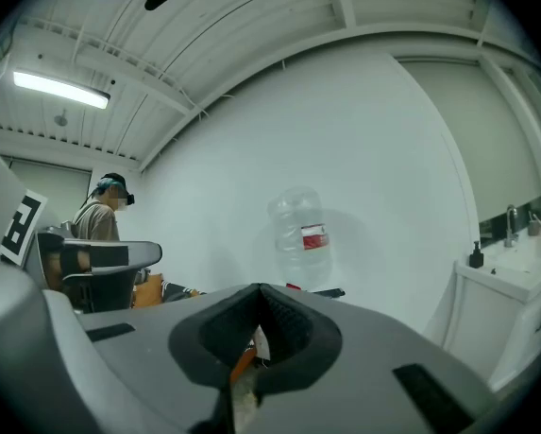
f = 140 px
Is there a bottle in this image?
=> Yep.
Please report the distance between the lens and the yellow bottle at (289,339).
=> No yellow bottle in view.
